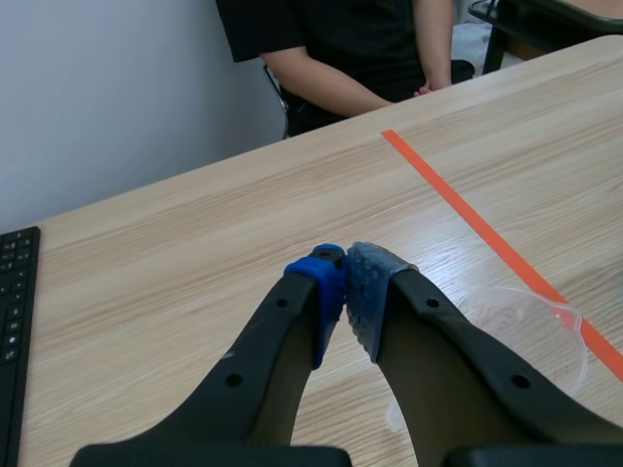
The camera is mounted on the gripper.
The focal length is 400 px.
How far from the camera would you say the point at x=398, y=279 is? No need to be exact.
8 cm.
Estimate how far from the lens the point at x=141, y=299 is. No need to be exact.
45 cm.
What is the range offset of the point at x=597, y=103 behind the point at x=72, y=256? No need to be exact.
10 cm.
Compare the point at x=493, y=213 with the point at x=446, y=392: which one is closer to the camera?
The point at x=446, y=392.
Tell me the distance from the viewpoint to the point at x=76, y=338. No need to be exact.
43 cm.
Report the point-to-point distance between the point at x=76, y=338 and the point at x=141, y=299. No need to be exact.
8 cm.
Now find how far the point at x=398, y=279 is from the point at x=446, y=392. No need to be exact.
2 cm.
